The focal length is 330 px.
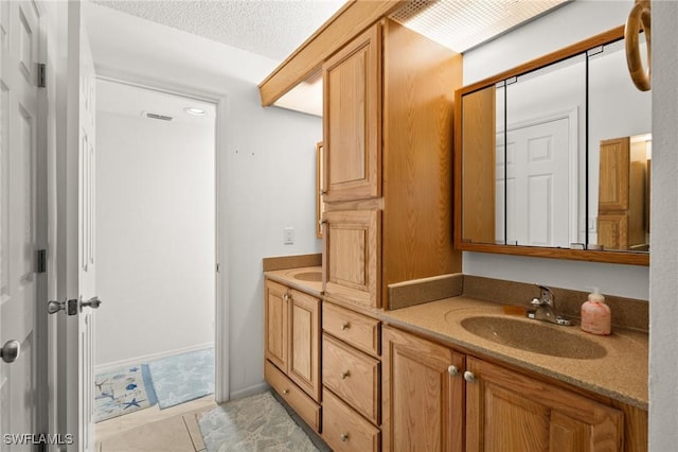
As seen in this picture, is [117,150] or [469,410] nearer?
[469,410]

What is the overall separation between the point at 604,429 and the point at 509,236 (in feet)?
2.82

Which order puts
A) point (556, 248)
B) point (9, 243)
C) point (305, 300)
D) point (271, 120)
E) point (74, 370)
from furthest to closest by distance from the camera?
point (271, 120)
point (305, 300)
point (556, 248)
point (74, 370)
point (9, 243)

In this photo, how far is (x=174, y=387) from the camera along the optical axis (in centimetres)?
244

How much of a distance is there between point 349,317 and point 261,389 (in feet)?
4.21

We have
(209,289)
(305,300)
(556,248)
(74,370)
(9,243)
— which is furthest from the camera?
(209,289)

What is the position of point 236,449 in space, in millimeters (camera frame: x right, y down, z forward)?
(-553, 1206, 1766)

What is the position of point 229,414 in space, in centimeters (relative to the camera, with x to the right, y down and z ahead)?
(-70, 121, 209)

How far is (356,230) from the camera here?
1.52 m

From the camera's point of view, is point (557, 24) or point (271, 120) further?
point (271, 120)

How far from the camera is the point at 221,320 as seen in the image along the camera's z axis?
2252mm

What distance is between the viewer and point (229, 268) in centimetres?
227

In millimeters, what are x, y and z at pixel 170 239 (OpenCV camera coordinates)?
(-1583, 124, 3059)

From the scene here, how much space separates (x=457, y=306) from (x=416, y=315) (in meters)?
0.27

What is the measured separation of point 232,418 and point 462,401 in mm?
1586

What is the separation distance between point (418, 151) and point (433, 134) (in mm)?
146

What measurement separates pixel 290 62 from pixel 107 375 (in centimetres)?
278

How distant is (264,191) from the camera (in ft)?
7.96

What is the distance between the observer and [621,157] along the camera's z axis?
1.17 m

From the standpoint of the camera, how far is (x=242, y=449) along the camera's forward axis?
1765 mm

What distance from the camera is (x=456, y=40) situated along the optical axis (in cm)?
158

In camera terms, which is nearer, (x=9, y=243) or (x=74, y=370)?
(x=9, y=243)

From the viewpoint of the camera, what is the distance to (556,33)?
1.35 m
